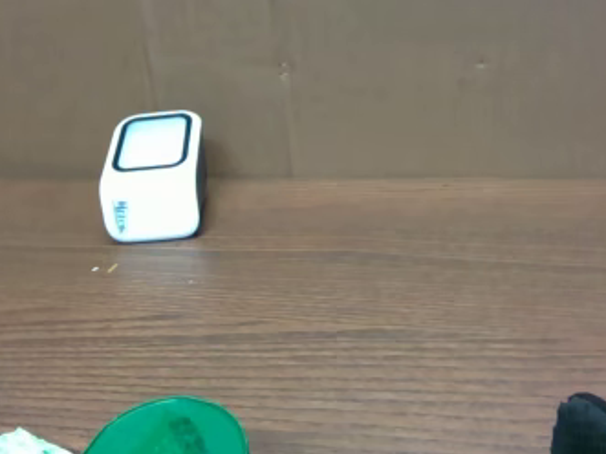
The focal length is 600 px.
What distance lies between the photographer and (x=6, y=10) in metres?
0.642

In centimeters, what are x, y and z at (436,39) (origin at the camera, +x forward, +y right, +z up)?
(55.7, 12.5, 17.7)

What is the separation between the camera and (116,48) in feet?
2.080

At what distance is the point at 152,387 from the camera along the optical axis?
1.234ft

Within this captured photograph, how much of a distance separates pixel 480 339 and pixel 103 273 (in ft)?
1.013

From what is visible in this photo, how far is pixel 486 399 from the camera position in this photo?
0.345m

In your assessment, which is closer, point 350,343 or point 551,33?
point 350,343

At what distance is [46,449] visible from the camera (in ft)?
0.988

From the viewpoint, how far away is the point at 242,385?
372 millimetres

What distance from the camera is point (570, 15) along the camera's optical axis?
0.525 m

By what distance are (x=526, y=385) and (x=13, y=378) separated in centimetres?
32.6

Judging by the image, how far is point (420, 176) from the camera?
627mm

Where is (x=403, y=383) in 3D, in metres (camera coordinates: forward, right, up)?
(0.362, 0.060, -0.093)

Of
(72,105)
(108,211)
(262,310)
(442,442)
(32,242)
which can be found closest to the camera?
(442,442)

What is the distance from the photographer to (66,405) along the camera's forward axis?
36.7 centimetres

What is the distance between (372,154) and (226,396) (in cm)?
34.0

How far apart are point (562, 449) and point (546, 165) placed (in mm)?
544

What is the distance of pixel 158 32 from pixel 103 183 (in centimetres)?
19.0

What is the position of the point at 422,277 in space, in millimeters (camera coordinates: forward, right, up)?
(462, 90, -38)

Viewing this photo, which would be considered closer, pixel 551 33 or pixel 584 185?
pixel 551 33

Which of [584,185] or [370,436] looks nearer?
[370,436]

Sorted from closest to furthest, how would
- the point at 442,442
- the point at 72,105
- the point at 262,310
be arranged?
the point at 442,442
the point at 262,310
the point at 72,105

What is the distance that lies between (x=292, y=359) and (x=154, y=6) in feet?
1.337
